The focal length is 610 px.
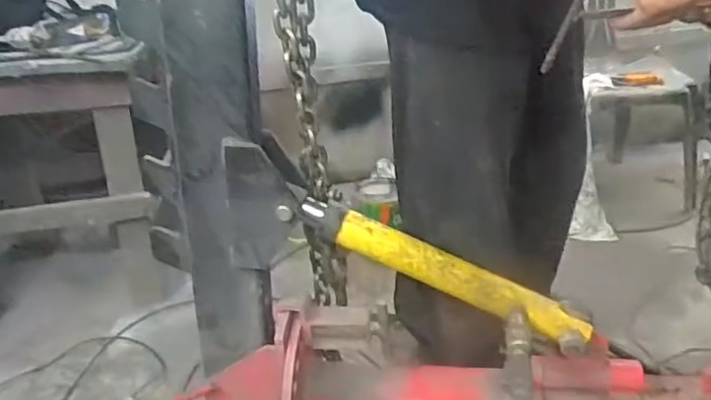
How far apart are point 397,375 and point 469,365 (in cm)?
20.2

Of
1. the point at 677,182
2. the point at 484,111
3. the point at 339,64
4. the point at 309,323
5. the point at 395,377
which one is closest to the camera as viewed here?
the point at 484,111

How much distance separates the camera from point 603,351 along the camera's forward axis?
0.946 m

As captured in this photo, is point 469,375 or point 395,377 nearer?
point 469,375

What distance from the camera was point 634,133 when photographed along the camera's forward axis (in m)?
2.070

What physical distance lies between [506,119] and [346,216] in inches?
10.37

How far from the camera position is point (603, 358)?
3.103 feet

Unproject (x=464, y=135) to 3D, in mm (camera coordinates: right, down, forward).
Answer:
(147, -87, 829)

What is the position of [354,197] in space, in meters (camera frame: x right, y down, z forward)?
(-0.004, -0.006, 1.604)

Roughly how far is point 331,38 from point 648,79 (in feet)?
3.093

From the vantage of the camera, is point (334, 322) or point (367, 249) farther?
point (334, 322)

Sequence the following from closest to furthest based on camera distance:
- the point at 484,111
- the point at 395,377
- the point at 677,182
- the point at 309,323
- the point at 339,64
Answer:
the point at 484,111
the point at 309,323
the point at 395,377
the point at 339,64
the point at 677,182

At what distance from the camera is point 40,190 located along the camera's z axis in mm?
1887

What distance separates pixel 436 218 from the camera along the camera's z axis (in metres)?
0.901

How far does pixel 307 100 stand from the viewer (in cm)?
84.3

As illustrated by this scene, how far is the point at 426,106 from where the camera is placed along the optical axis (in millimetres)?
819

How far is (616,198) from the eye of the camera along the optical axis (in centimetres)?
213.4

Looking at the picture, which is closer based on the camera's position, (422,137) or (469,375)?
(422,137)

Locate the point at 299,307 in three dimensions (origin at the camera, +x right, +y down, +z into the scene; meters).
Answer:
(-0.088, 0.171, 0.974)

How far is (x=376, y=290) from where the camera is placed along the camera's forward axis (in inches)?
63.94

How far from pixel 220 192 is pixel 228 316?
0.773 ft

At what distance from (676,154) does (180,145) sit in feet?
5.675

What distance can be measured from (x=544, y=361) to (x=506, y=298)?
0.488 ft
